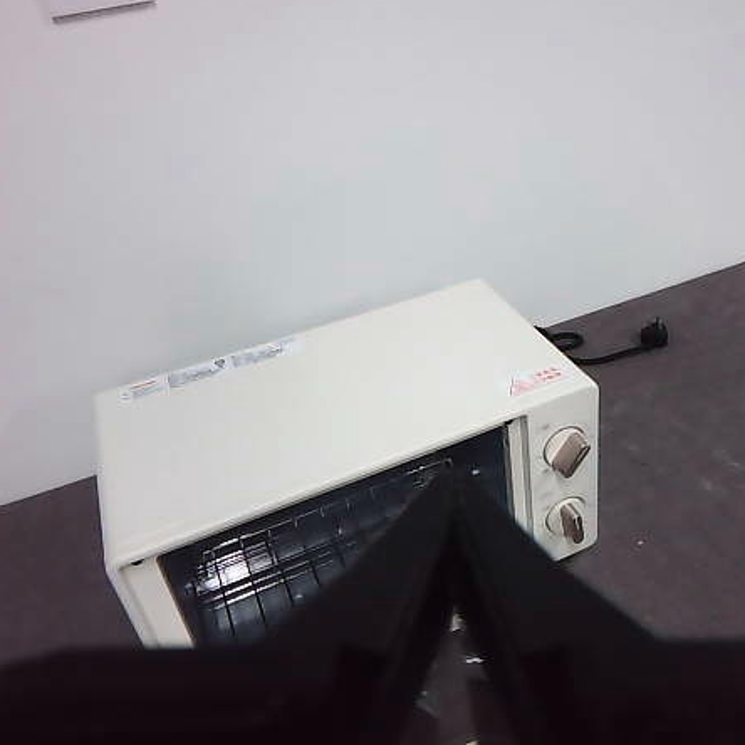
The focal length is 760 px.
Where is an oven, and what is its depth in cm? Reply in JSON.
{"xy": [323, 410], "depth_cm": 57.7}
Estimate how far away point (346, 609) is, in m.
0.085
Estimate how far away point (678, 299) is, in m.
1.054
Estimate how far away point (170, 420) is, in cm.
58.6
